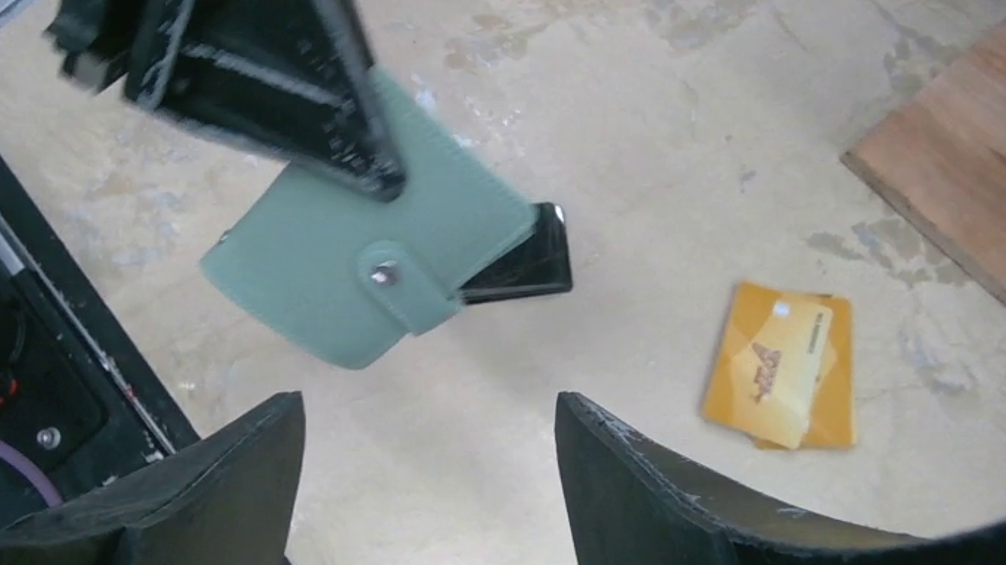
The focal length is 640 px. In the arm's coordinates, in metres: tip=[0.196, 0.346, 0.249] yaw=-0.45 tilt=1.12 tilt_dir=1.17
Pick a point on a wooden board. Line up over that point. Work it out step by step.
Wooden board: pixel (951, 155)
Where the gripper would land: (475, 464)
Gap right in the image ≈ 0.290 m
Gap up in the image ≈ 0.176 m
Image right, in the arm's axes = (cos(yaw), sin(yaw)) = (cos(-0.45), sin(-0.45)) = (0.900, -0.435)
Image up, in the arm's axes = (-sin(yaw), cos(yaw)) = (0.435, 0.900)
Move = gap right * image right + gap up * image up = 0.290 * (0.900, -0.435) + 0.176 * (0.435, 0.900) = (0.338, 0.032) m
Target = tip + move = (0.196, 0.346) + (0.338, 0.032) = (0.534, 0.378) m
Length of the move = sqrt(0.338^2 + 0.032^2) = 0.340 m
Lined up already (within 0.02 m)? 0.340 >= 0.02, so no
